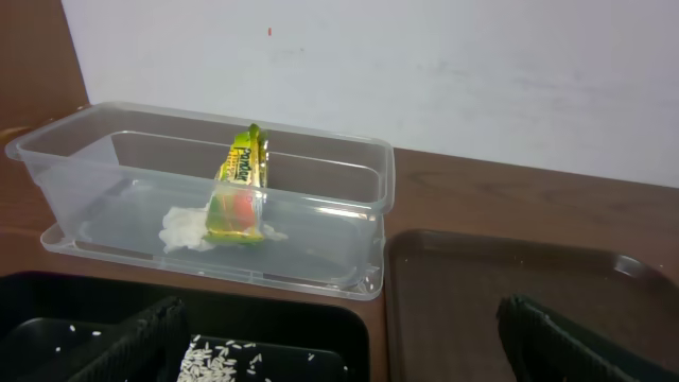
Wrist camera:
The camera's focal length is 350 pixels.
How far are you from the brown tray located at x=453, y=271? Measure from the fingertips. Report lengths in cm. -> Approx. 28.4 cm
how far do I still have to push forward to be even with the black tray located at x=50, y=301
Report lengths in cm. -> Approx. 12.2 cm
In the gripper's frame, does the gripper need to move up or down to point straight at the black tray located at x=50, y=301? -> Down
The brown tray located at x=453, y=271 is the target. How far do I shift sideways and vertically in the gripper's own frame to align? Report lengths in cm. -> Right 11.3 cm, down 15.5 cm
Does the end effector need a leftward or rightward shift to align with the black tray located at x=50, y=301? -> Left
